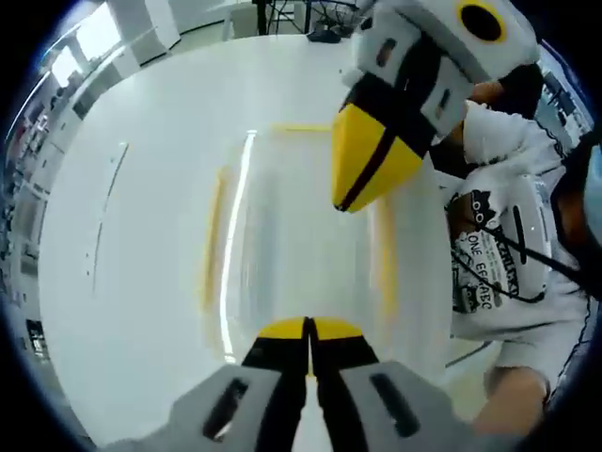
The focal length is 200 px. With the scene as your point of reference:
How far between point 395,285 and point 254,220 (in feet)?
0.582

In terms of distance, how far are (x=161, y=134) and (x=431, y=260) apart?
47.2 centimetres

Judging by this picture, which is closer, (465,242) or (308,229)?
(308,229)

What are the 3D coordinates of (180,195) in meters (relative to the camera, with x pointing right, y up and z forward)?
(-0.169, 0.040, 0.228)

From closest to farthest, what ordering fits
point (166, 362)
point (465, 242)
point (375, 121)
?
1. point (375, 121)
2. point (166, 362)
3. point (465, 242)

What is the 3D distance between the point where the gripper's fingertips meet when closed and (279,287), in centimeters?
8.1

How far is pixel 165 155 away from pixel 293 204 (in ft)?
0.760

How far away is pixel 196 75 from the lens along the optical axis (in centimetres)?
31.7

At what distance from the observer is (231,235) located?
0.705 ft

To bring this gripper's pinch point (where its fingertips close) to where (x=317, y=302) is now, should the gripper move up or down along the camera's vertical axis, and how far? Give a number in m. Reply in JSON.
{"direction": "down", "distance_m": 0.031}

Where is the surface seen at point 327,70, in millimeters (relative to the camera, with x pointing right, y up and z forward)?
(45, 315, 313)

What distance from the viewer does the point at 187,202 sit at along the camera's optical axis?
8.87 inches

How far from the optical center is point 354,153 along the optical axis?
3.22 inches

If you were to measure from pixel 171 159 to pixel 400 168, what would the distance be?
1.011 ft

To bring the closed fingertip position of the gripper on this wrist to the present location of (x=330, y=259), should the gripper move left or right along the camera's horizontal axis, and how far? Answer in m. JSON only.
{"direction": "right", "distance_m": 0.029}

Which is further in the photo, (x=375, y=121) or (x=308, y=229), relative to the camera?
(x=308, y=229)

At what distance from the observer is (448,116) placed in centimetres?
7.8

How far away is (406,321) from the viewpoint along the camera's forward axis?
0.190 m

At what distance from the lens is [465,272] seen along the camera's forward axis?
25.3cm

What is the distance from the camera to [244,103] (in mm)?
278

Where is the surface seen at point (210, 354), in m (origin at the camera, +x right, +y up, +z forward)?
(-0.110, -0.149, 0.174)

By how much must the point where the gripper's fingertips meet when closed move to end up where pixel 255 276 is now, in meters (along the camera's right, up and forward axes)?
(-0.051, -0.004, 0.079)

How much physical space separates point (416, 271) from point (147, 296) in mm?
345

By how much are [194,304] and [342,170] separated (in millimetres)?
214

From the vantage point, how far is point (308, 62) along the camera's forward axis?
32.2 cm

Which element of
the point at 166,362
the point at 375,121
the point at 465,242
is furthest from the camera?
the point at 465,242
